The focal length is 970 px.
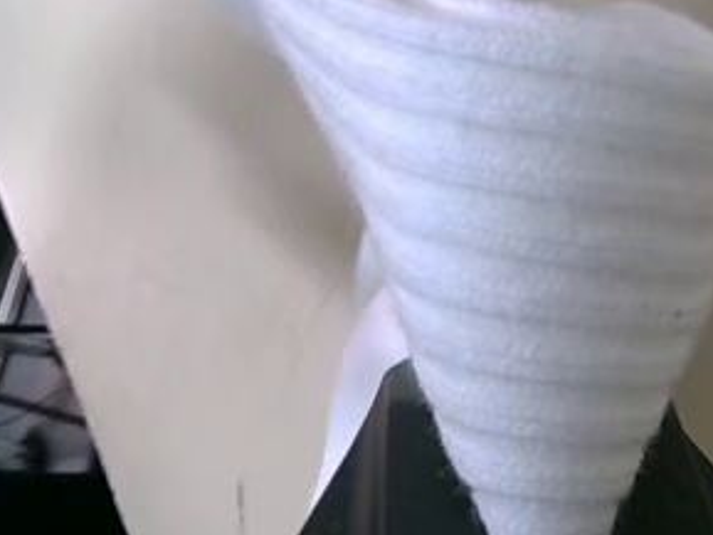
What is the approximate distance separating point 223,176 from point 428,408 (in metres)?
0.21

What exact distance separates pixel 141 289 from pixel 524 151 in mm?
256

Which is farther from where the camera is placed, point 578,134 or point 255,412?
point 255,412

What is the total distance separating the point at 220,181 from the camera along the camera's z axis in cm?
26.7

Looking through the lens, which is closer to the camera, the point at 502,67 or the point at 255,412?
the point at 502,67

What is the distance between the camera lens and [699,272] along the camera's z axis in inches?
2.49

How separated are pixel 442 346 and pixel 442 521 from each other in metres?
0.01

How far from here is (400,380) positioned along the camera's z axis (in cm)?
6.7

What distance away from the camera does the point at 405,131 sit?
62mm

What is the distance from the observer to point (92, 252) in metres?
0.35

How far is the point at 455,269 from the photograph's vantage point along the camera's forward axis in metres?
0.06

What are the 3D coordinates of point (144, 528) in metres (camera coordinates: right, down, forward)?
(-0.058, 0.072, 0.270)

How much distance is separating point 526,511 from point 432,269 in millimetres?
17

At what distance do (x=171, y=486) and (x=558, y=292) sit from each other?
0.22 m

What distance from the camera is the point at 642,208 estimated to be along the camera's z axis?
6.0 centimetres

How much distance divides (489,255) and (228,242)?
20.0 cm

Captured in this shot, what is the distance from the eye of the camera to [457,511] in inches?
2.39

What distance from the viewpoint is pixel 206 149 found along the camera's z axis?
0.28 m

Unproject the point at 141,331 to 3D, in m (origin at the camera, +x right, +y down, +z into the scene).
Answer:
(-0.065, 0.020, 0.297)

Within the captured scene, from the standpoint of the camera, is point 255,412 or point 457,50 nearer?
point 457,50

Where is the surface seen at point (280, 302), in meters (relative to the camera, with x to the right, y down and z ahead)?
(-0.018, 0.008, 0.227)
